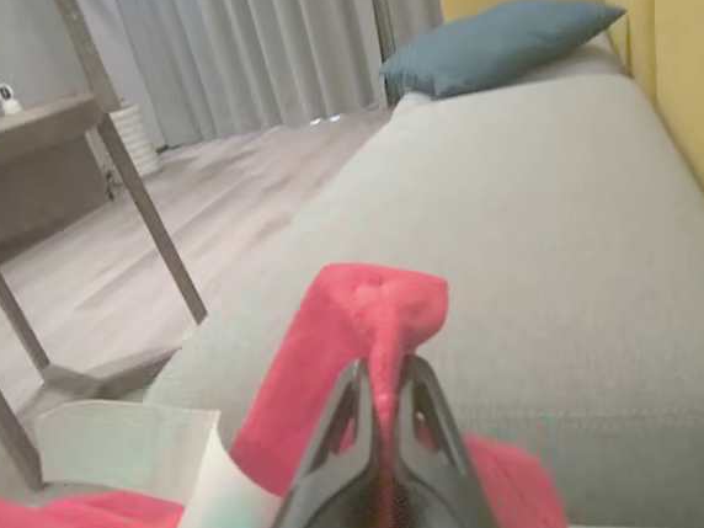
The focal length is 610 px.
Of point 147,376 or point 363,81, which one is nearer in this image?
point 147,376

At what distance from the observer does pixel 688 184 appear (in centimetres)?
69.2

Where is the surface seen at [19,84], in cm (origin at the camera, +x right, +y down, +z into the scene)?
(-163.2, -87.5, 313.0)

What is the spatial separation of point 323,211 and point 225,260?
43.05 inches

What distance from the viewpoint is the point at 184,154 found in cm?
391.5

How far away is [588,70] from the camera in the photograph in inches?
55.24

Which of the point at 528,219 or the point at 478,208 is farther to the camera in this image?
the point at 478,208

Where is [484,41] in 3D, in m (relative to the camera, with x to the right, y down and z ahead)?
(0.312, -0.521, 1.472)

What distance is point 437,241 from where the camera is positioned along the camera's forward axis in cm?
64.0

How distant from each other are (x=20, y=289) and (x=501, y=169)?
1945 millimetres

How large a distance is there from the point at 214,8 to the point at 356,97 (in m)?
0.97

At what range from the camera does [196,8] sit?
3771 mm

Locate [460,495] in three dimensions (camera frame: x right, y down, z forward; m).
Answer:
(0.013, 0.029, 0.072)

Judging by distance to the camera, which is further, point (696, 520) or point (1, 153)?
point (1, 153)

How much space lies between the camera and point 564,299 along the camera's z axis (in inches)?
19.26

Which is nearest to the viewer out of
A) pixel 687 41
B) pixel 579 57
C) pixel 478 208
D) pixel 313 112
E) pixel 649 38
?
pixel 478 208

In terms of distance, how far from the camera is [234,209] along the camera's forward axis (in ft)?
7.99

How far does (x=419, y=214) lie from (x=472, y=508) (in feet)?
2.21

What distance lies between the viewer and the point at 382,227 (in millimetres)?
729

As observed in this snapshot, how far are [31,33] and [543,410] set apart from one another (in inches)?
139.84

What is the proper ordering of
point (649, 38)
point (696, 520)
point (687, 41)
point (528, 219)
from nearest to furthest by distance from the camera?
point (696, 520), point (528, 219), point (687, 41), point (649, 38)

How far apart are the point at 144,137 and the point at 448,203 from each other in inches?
130.74

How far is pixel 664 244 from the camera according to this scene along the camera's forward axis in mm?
553
